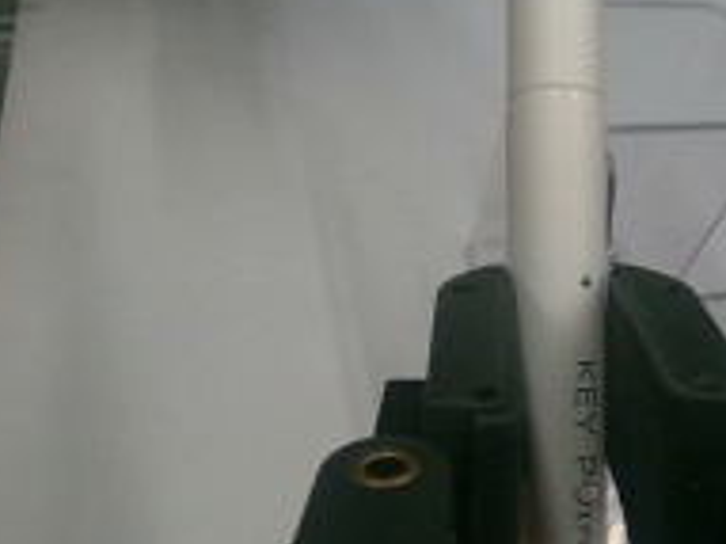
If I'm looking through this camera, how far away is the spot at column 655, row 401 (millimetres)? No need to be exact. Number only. 68
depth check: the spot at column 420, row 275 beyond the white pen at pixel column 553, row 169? Yes
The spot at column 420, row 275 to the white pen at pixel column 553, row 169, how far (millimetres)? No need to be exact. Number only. 198
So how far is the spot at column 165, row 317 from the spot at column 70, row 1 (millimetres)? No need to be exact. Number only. 156
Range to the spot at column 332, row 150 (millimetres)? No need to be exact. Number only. 315
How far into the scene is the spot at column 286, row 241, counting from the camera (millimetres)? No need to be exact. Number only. 286
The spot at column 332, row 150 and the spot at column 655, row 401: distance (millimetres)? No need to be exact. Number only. 255
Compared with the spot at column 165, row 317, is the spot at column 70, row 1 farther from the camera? Yes
